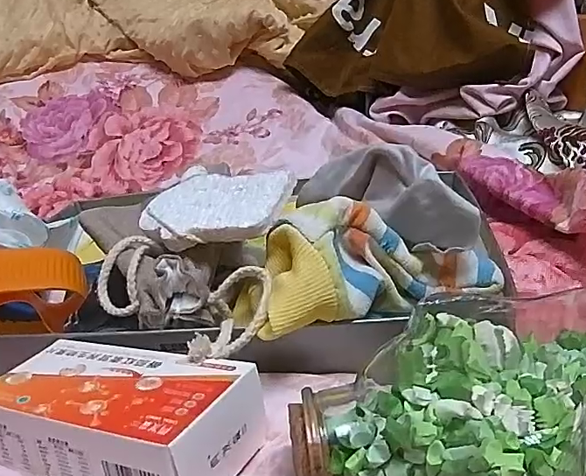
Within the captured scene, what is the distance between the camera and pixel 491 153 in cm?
55.7

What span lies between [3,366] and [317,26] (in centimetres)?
59.7

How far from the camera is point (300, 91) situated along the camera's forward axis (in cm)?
84.2

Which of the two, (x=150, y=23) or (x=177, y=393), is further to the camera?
(x=150, y=23)

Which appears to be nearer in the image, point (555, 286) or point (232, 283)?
point (232, 283)

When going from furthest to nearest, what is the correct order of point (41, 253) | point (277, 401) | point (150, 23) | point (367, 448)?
point (150, 23)
point (41, 253)
point (277, 401)
point (367, 448)

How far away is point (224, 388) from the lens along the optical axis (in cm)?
27.9

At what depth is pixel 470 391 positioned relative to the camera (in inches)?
9.83

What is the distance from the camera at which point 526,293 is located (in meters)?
0.423

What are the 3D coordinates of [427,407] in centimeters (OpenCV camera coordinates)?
(5.4, 6.7, 25.0)

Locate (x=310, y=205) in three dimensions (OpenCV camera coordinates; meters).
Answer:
(0.010, -0.018, 0.351)

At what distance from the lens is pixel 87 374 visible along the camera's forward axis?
300mm

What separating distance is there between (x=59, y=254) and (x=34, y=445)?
0.599ft

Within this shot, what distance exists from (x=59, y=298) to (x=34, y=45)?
57.9cm

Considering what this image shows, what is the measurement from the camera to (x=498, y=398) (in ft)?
0.780

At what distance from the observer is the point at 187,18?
2.696 feet

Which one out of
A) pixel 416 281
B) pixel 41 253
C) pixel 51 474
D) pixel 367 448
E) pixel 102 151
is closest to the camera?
pixel 367 448

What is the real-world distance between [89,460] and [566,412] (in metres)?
0.197

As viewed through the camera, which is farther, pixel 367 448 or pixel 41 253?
pixel 41 253

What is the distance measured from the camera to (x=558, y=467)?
8.01 inches

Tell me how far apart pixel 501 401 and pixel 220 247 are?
0.185 m

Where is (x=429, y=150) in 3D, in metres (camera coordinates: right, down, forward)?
(0.130, -0.085, 0.610)

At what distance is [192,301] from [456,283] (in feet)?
0.474
